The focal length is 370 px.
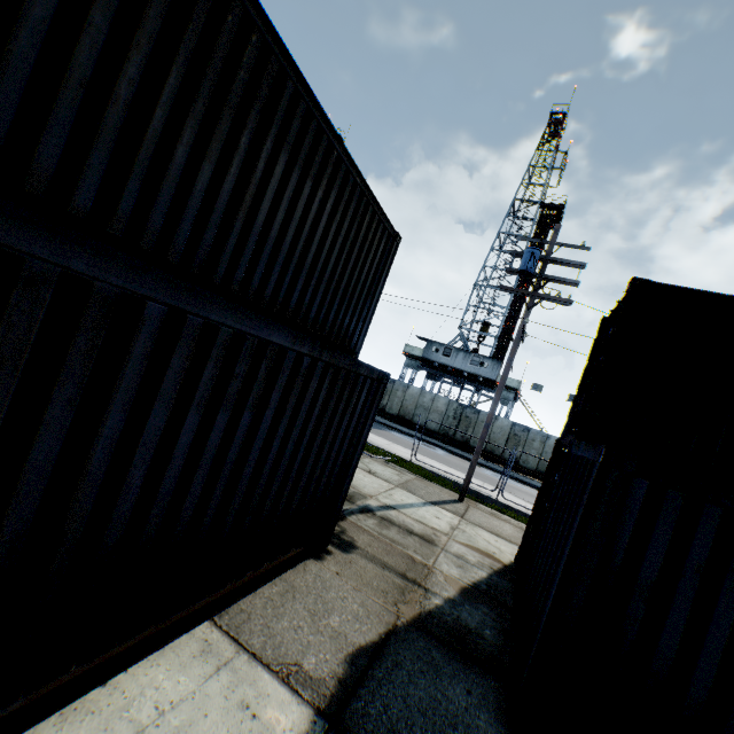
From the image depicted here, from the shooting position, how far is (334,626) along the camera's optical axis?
4227 mm

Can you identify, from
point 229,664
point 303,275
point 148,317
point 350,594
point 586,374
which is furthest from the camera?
point 586,374

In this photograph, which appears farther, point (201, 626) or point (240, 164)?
point (240, 164)

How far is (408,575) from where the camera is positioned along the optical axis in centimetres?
605

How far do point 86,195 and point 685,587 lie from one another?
630 cm

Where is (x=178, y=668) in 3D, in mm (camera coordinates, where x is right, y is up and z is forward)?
(-1581, -2523, 3076)

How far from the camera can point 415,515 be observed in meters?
9.14

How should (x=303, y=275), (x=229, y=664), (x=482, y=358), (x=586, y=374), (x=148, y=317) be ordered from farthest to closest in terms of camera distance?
(x=482, y=358) > (x=586, y=374) > (x=303, y=275) > (x=229, y=664) > (x=148, y=317)

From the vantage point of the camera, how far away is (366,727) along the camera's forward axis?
315 centimetres

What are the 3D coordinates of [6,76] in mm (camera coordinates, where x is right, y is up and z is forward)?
(-2361, 1903, 2402)

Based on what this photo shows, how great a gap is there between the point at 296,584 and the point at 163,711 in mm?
2139

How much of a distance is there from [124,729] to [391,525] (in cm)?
589

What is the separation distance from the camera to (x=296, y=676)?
11.2 feet

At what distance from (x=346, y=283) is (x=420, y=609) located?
17.8 ft

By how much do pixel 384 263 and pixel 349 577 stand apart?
5976 mm

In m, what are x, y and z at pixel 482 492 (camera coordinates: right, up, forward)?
(4.70, -5.12, 14.97)

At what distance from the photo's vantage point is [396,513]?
28.9 feet

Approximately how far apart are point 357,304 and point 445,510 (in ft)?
21.7

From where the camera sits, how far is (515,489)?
66.6ft

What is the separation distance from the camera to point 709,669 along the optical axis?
129 inches

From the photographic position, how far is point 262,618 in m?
3.95

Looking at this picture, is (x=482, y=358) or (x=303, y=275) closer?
(x=303, y=275)

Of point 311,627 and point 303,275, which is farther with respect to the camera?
point 303,275
